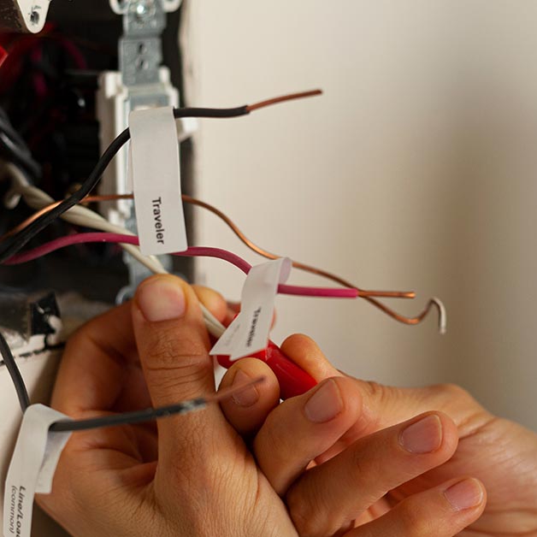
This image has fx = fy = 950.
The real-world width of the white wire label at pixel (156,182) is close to 1.5 cm.
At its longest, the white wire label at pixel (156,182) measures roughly 4.3 cm.
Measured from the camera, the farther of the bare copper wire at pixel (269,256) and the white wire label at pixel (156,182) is the bare copper wire.
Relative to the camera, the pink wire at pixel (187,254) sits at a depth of 30.6 cm.
